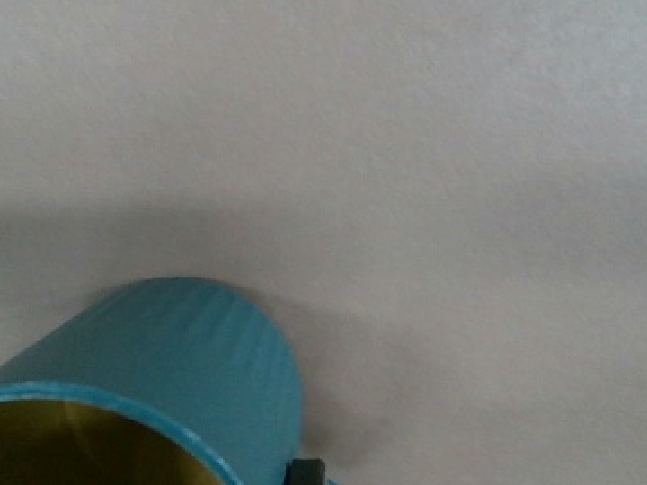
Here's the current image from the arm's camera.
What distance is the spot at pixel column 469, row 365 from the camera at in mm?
about 213 mm
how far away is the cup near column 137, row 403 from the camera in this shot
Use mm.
about 122 mm
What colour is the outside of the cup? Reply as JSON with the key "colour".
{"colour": "blue"}
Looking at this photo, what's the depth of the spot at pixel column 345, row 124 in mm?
about 203 mm
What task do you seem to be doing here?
You seem to be reaching for or handling a cup, though the photo alone doesn't make the exact task certain.
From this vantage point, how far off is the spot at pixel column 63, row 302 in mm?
about 212 mm
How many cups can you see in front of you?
You can see one cup.
